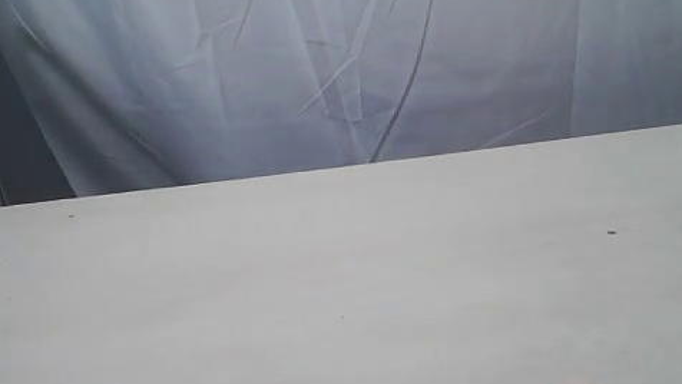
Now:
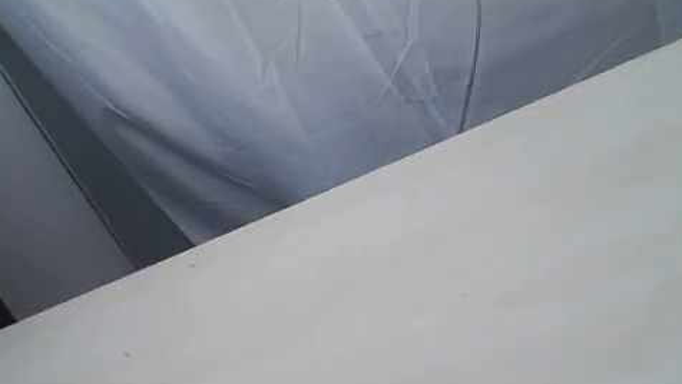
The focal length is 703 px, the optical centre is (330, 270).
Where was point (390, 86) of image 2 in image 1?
[319, 97]
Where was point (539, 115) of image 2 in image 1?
[450, 167]
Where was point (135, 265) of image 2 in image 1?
[5, 199]
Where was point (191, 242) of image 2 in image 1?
[73, 192]
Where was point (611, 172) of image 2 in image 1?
[501, 238]
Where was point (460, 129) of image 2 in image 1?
[374, 158]
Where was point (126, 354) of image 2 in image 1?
out of view
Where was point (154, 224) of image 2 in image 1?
[37, 161]
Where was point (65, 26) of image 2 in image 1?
out of view
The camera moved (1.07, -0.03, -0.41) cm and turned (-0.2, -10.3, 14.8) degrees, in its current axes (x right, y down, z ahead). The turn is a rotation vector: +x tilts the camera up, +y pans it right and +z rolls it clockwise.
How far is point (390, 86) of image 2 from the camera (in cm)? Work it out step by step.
Match in image 1: (319, 97)
Lens distortion: small
With the camera's turn undone = (319, 97) rotated by (0.2, 10.3, -14.8) degrees = (400, 85)
Shift in x = 400 - 390 = 10 px
Pixels from centre = 400 - 330 = 70 px
Depth = (focal length · move right - pixels from centre · move ahead) / shift = (703 · 1.07 - 70 · (-0.41)) / 10 = (752.21 - (-28.7)) / 10 = 780.91 / 10 = 78.1 cm
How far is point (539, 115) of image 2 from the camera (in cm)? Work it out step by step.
Match in image 1: (450, 167)
Lens distortion: small
With the camera's turn undone = (450, 167) rotated by (0.2, 10.3, -14.8) degrees = (552, 115)
Shift in x = 552 - 539 = 13 px
Pixels from centre = 552 - 330 = 222 px
Depth = (focal length · move right - pixels from centre · move ahead) / shift = (703 · 1.07 - 222 · (-0.41)) / 13 = (752.21 - (-91.02)) / 13 = 843.23 / 13 = 64.9 cm
